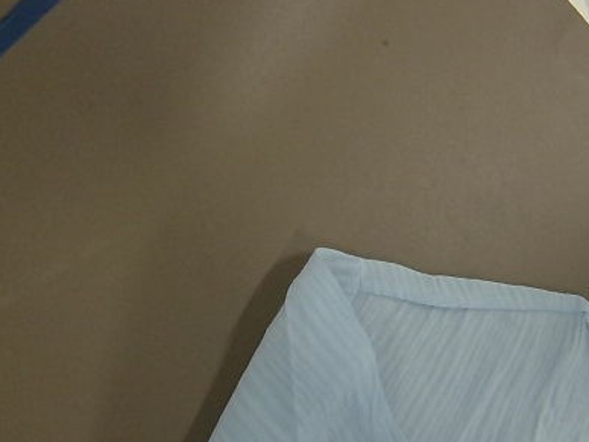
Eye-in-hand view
farther item, the surface at (x=536, y=189) vs the surface at (x=12, y=328): surface at (x=536, y=189)
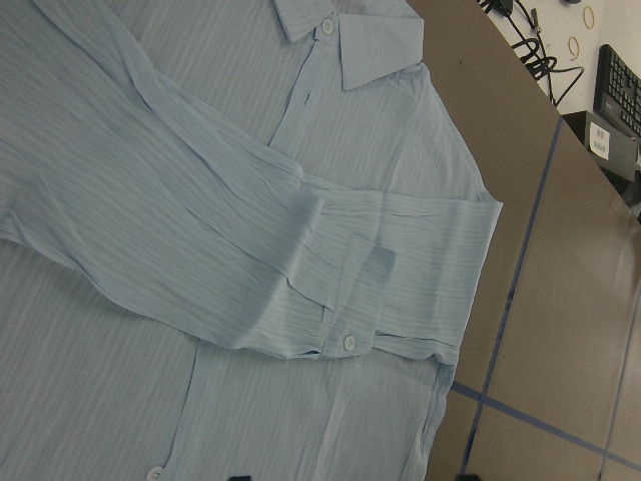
farther item, the surface at (x=526, y=154) vs the surface at (x=119, y=312): surface at (x=526, y=154)
